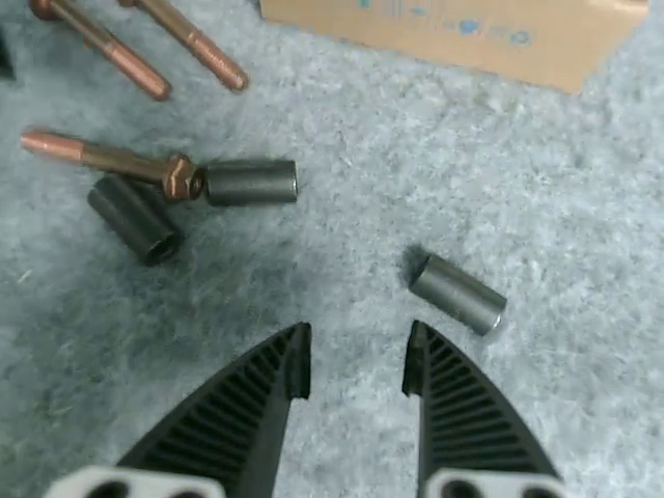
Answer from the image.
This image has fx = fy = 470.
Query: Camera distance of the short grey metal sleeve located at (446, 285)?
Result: 0.177 metres
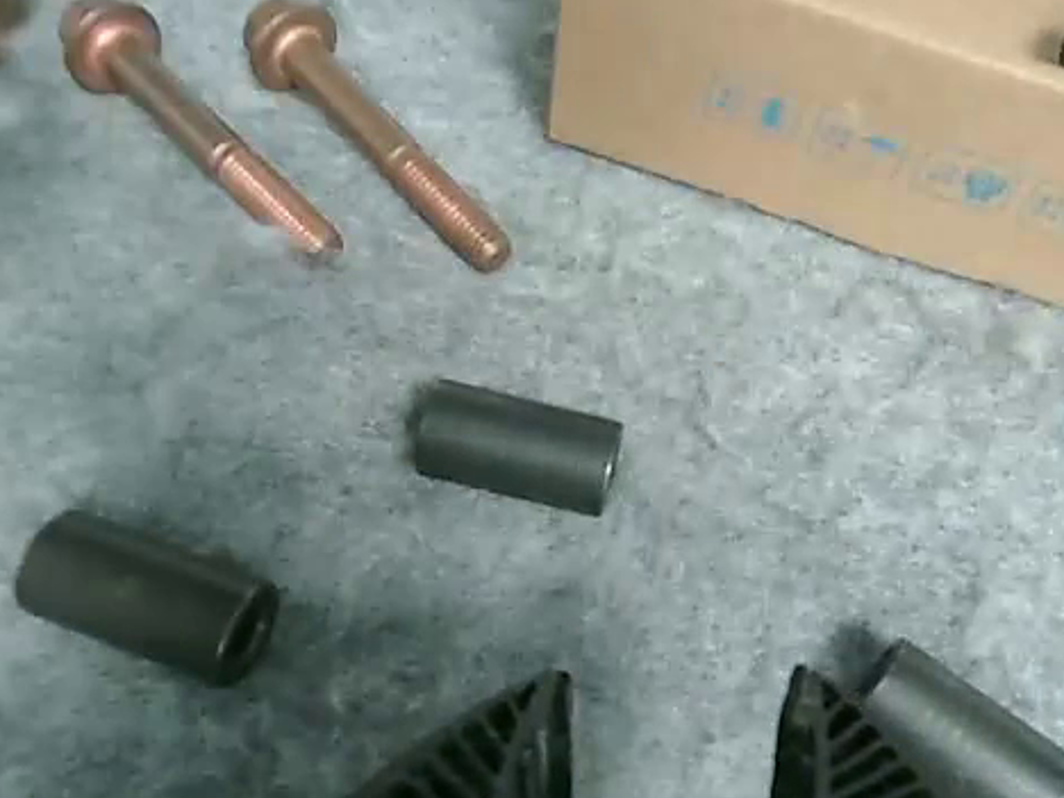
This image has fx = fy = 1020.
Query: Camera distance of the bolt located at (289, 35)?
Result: 0.215 metres
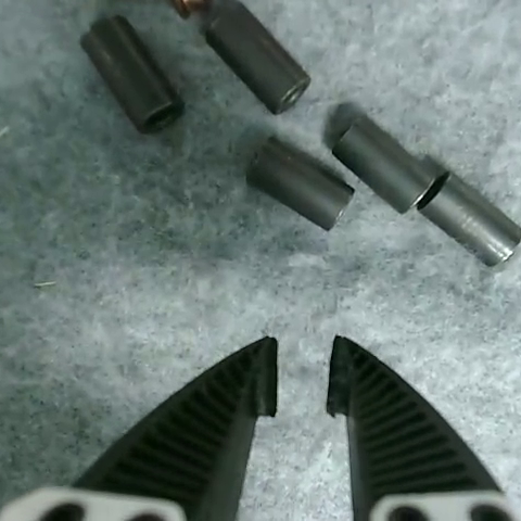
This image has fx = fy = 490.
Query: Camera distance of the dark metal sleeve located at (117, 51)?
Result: 0.158 metres
